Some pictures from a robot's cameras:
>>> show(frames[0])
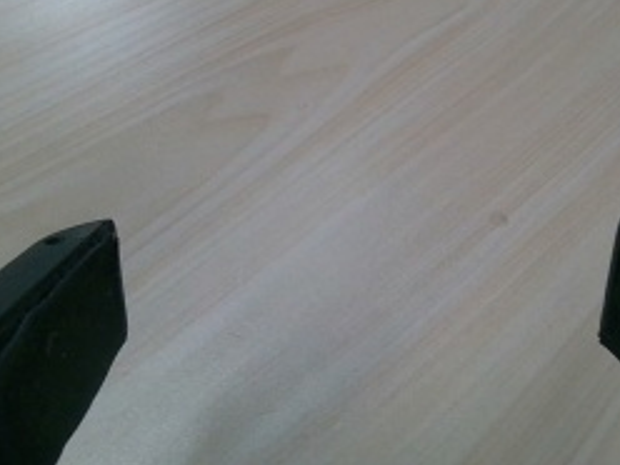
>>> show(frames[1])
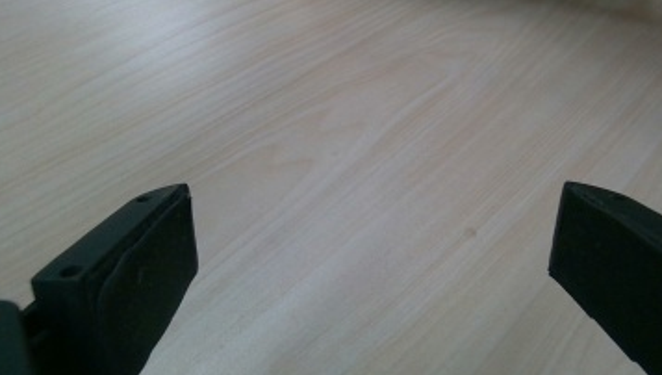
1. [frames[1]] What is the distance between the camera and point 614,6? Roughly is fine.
31 cm
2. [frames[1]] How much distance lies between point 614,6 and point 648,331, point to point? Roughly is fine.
34 cm
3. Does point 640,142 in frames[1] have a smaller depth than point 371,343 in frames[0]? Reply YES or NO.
NO
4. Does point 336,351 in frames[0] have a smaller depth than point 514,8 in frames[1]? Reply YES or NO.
YES
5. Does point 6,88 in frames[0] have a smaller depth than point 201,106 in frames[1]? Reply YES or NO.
YES
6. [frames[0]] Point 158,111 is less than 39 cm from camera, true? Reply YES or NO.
YES
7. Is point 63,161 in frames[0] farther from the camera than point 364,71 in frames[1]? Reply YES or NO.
NO
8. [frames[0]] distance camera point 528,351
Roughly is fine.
17 cm
